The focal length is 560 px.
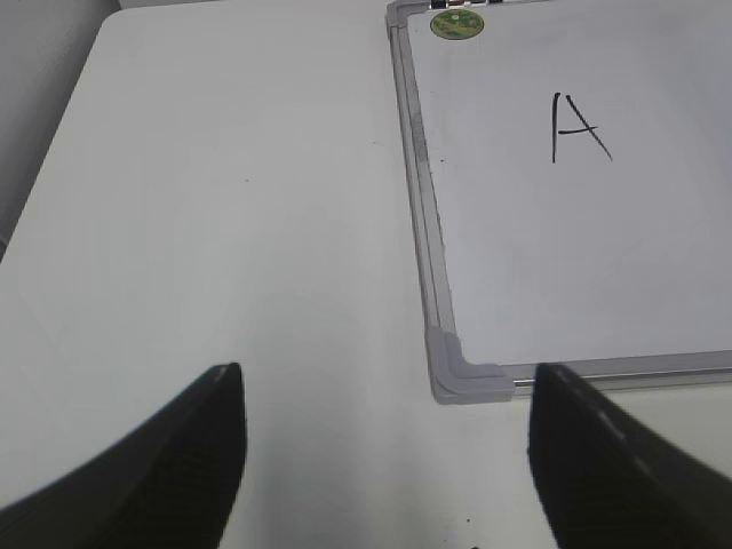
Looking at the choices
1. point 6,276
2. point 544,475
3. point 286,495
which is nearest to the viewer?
point 544,475

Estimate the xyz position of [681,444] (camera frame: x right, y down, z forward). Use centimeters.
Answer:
(17.3, 10.4, 31.3)

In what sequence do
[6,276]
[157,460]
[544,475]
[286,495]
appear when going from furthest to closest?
[6,276]
[286,495]
[544,475]
[157,460]

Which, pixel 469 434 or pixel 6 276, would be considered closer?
pixel 469 434

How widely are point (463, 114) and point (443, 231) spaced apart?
0.132 meters

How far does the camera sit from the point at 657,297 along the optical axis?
36.7 centimetres

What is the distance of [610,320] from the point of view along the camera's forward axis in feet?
1.179

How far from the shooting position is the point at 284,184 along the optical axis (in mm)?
457

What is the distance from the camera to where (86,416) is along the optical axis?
0.348m

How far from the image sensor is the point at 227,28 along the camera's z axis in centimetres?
60.5

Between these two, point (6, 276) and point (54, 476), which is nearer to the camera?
point (54, 476)

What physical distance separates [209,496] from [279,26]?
1.896ft

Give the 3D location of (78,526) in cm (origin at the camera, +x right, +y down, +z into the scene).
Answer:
(-3.3, 3.1, 6.5)

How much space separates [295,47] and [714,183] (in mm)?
396

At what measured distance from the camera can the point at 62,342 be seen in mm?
381

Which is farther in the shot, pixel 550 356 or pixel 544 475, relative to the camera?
pixel 550 356

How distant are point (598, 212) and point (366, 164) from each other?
0.183m

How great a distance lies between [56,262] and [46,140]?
0.182 meters

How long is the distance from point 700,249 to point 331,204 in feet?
0.864

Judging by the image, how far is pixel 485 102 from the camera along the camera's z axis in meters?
0.497

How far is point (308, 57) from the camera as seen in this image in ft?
1.839

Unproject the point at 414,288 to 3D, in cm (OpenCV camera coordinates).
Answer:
(3.3, 2.3, 38.7)

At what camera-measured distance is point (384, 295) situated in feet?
1.265
